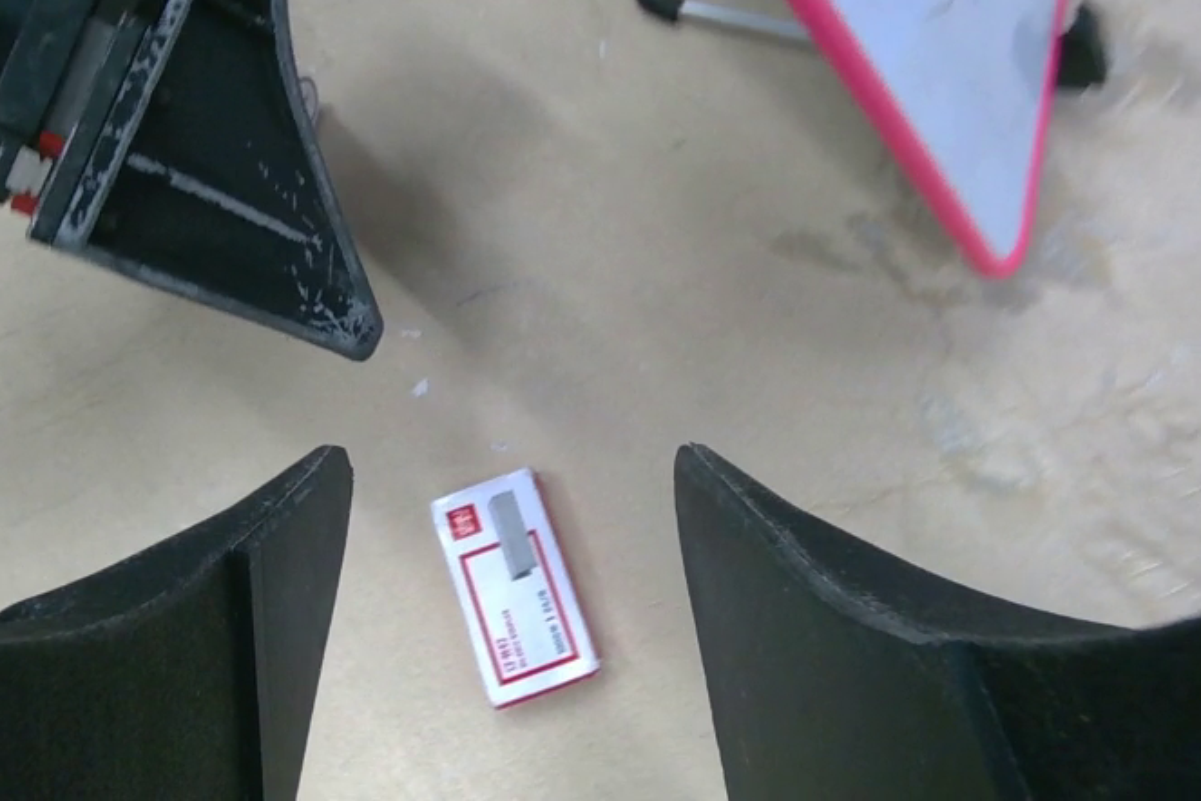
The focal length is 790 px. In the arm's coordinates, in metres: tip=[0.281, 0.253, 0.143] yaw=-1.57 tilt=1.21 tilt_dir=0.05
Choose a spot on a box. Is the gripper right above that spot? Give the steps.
Box: at (528, 629)
Going straight down, the gripper lands at: (553, 531)
Error right in the image ≈ -0.009 m
Error up in the image ≈ -0.030 m
Image right, in the arm's axes = (cos(yaw), sin(yaw)) = (cos(-1.57), sin(-1.57)) = (0.001, -1.000)
Image up, in the arm's axes = (-sin(yaw), cos(yaw)) = (1.000, 0.001)
Move = error right * image right + error up * image up = -0.009 * (0.001, -1.000) + (-0.030) * (1.000, 0.001) = (-0.030, 0.009) m
Target = tip + move = (0.281, 0.253) + (-0.030, 0.009) = (0.251, 0.262) m
Distance to move = sqrt((-0.030)^2 + 0.009^2) = 0.031 m
Lined up (within 0.02 m)? 0.031 >= 0.02, so no
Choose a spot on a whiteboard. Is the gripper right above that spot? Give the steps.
Whiteboard: at (928, 8)
Going straight down, the gripper lands at: (553, 531)
Error right in the image ≈ 0.102 m
Error up in the image ≈ 0.117 m
Image right, in the arm's axes = (cos(yaw), sin(yaw)) = (cos(-1.57), sin(-1.57)) = (0.001, -1.000)
Image up, in the arm's axes = (-sin(yaw), cos(yaw)) = (1.000, 0.001)
Move = error right * image right + error up * image up = 0.102 * (0.001, -1.000) + 0.117 * (1.000, 0.001) = (0.117, -0.102) m
Target = tip + move = (0.281, 0.253) + (0.117, -0.102) = (0.398, 0.151) m
Distance to move = sqrt(0.117^2 + (-0.102)^2) = 0.155 m
Lined up (within 0.02 m)? 0.155 >= 0.02, so no
